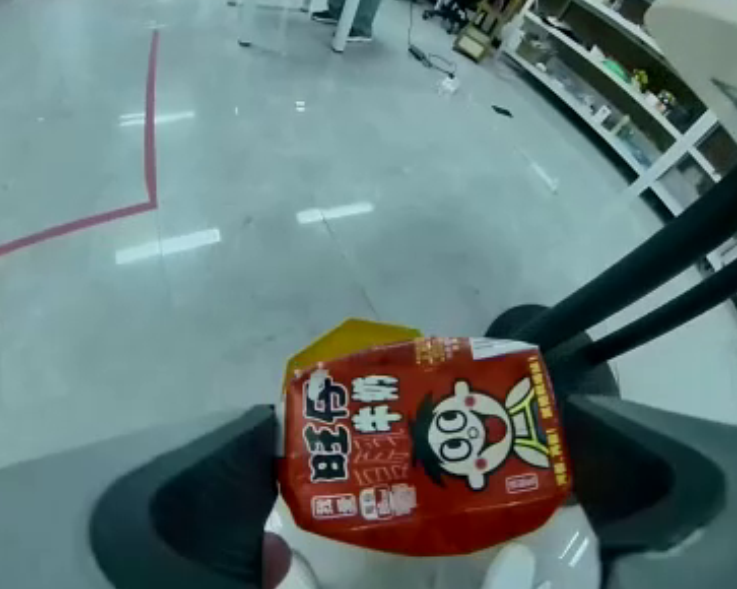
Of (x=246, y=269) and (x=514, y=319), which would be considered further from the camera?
(x=514, y=319)

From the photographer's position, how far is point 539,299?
2.934 ft

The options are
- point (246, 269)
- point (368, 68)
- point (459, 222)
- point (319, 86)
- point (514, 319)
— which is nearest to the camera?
point (246, 269)

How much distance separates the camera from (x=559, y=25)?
1851mm

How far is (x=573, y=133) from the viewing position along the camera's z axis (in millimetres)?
2012

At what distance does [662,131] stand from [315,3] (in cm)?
328.5

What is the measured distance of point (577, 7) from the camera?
1883 mm

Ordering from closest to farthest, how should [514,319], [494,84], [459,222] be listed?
[514,319] < [459,222] < [494,84]

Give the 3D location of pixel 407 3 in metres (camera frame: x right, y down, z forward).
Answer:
(0.332, -3.456, 2.703)

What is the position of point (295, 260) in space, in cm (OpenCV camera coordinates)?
(-17.3, -7.7, 72.3)

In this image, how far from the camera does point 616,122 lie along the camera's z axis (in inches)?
77.05

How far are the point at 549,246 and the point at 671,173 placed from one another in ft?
7.826

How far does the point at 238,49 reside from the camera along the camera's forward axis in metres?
1.126

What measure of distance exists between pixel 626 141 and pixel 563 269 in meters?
2.198

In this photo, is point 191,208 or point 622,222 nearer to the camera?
point 191,208

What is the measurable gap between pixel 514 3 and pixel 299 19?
1789 mm

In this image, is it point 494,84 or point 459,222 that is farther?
point 494,84

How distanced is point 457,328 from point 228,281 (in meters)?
0.553

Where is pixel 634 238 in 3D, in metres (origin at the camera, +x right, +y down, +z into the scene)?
(1.562, -0.299, 1.390)

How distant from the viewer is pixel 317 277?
0.720 metres

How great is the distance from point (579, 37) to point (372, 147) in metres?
3.134

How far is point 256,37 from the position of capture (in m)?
1.230

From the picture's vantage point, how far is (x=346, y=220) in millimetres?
826
